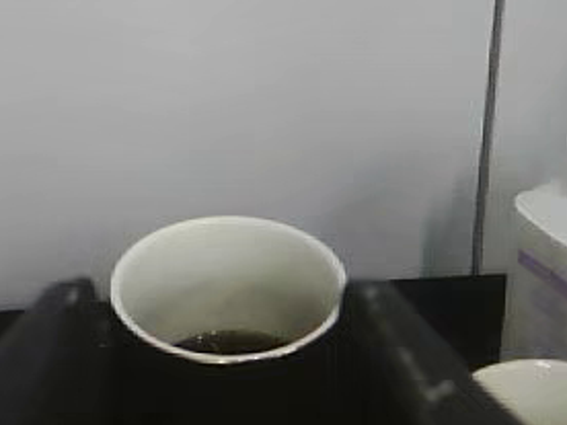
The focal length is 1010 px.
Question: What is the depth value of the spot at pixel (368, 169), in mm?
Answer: 439 mm

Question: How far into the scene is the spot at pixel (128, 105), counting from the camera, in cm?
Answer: 40.8 cm

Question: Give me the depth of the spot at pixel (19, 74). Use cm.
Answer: 39.7 cm

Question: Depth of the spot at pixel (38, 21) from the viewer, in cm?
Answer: 38.7 cm

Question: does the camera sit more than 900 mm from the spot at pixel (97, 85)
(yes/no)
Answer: No

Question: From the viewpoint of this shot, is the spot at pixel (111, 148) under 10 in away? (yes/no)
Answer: No

